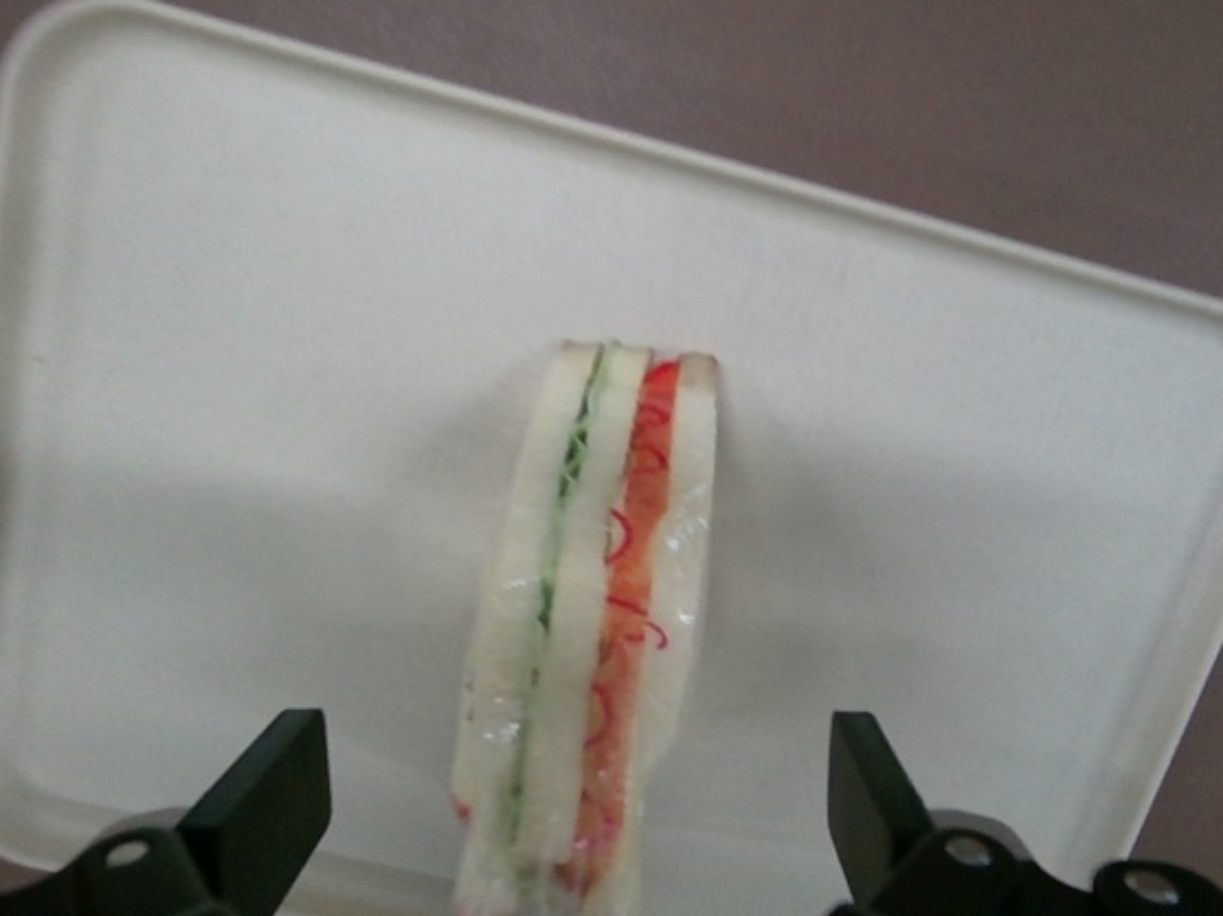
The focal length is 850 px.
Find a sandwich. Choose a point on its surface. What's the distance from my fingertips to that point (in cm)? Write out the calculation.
Where the fingertips would meet: pixel (586, 723), depth ≈ 16.3 cm
Sandwich: pixel (589, 613), depth ≈ 20.0 cm
Forward = object depth - fingertip depth = 20.0 - 16.3 = 3.7 cm
Right of the fingertips ≈ -0.2 cm
Down from the fingertips ≈ -1.4 cm
Total distance = √(forward² + right² + down²) = √(3.7² + (-0.2)² + (-1.4)²) = 4.0 cm
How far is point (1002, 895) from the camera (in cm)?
9.6
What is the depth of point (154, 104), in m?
0.234
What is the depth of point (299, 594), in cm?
26.5
